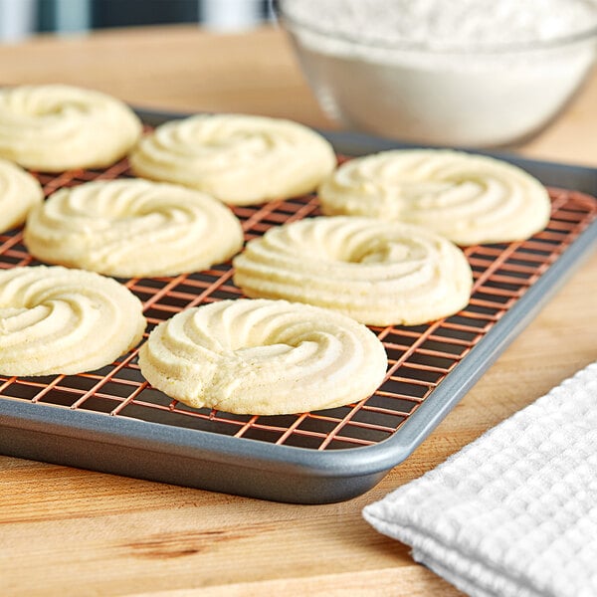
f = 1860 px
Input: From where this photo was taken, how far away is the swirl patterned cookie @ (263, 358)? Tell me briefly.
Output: Close to 55.5 cm.
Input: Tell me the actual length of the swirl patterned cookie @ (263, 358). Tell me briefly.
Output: close to 7.4 cm
